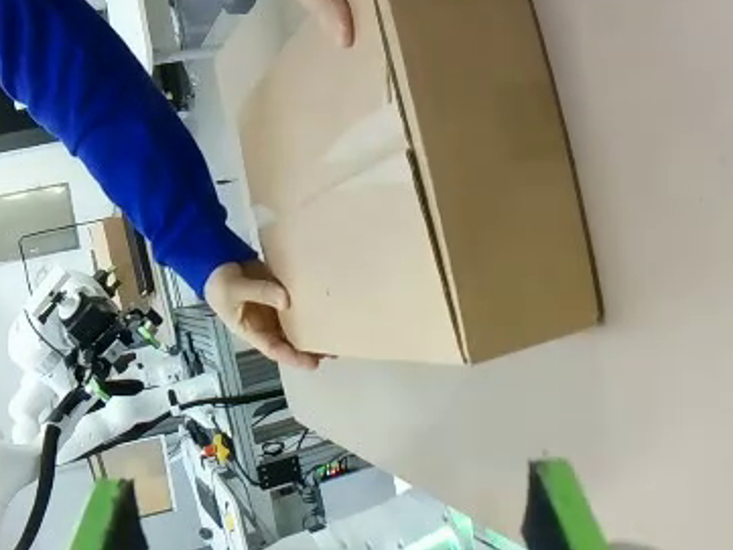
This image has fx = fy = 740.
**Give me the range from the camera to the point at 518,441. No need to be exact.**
Roughly 56 cm.

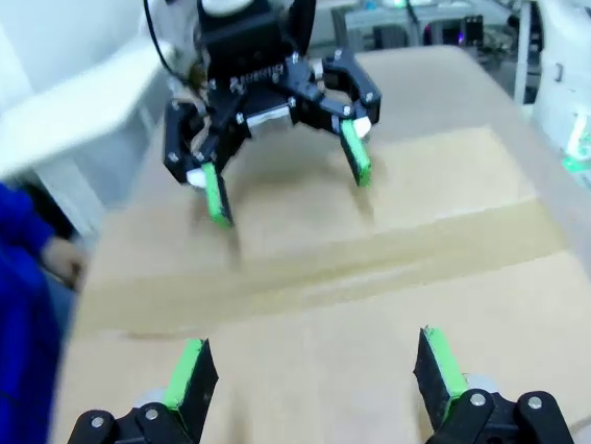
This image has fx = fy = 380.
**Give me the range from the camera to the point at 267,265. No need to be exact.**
Roughly 24 cm.

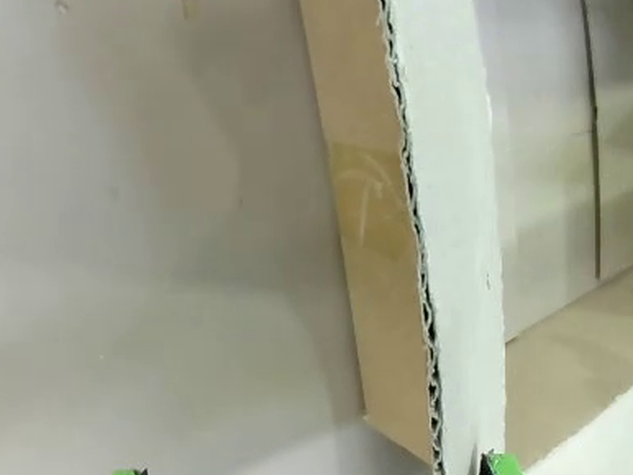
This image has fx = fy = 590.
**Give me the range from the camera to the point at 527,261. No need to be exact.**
Roughly 37 cm.

